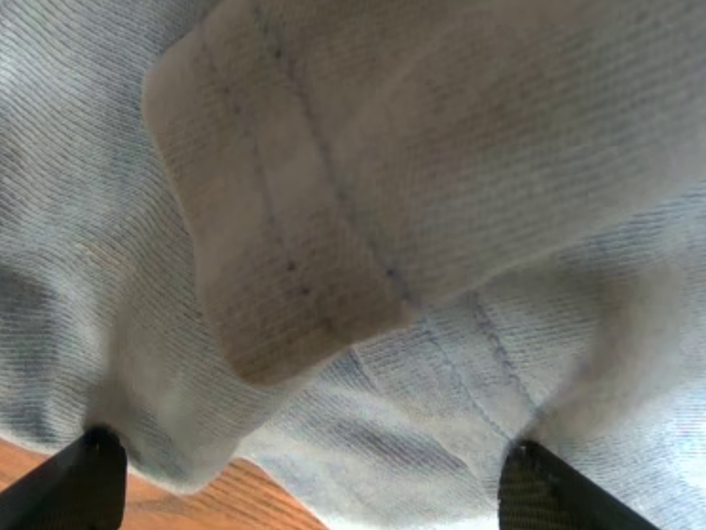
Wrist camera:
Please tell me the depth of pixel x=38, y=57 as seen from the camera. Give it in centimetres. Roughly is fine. 8 cm
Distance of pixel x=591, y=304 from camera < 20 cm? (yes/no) yes
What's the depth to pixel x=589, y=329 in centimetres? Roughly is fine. 10 cm
